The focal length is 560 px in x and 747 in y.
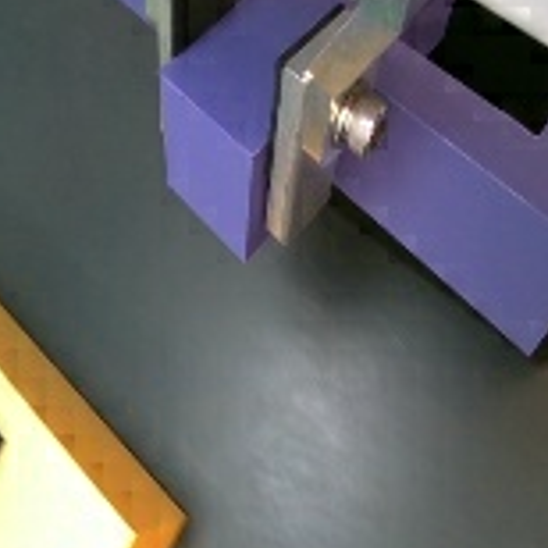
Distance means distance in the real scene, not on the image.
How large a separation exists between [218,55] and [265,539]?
0.153m

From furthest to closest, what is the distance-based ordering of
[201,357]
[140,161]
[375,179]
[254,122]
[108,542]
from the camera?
[140,161], [201,357], [108,542], [375,179], [254,122]

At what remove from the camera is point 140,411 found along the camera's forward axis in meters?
0.252

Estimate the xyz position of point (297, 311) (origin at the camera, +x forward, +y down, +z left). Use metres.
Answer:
(0.245, 0.012, -0.009)

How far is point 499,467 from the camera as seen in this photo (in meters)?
0.220

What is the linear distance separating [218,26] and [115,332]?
145 mm

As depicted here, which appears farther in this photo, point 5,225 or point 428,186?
point 5,225

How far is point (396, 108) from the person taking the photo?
0.470 feet

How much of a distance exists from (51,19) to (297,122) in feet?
0.771

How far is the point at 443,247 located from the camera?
0.153m

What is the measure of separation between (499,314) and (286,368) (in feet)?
0.355

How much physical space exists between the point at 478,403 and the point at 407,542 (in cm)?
4.9

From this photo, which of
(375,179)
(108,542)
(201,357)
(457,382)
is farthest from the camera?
(201,357)

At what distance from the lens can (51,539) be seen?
0.637 ft

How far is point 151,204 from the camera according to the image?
0.267 m

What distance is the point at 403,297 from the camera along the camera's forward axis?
0.236 m

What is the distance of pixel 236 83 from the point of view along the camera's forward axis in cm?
14.1

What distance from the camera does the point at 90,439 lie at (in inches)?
8.76

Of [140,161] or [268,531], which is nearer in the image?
[268,531]

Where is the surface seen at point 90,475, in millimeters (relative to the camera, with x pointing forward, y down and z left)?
(198, 55, 67)

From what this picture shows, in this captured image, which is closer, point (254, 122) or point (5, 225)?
point (254, 122)

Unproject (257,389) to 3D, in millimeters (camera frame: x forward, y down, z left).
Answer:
(243, 37, 7)

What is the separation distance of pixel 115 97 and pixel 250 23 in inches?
5.91
